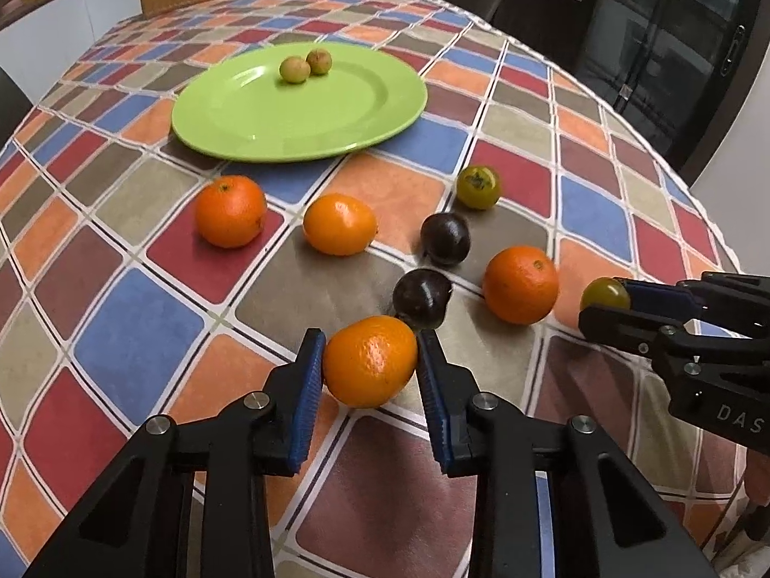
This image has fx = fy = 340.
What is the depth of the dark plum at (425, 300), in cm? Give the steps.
Physical span: about 2.5 cm
Edge pixels: (393, 291), (447, 306)
Span in pixels = sqrt((447 - 393)^2 + (306 - 291)^2) = 56 px
Distance from the camera = focal length * physical span / span in pixels = 340 * 2.5 / 56 = 15.2 cm
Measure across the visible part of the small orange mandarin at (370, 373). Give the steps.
Physical span: about 3.1 cm
Edge pixels: (370, 316), (370, 408)
Span in pixels = 408 - 316 = 92 px
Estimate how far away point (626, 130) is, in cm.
32.1
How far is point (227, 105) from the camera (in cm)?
25.6
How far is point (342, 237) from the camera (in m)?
0.163
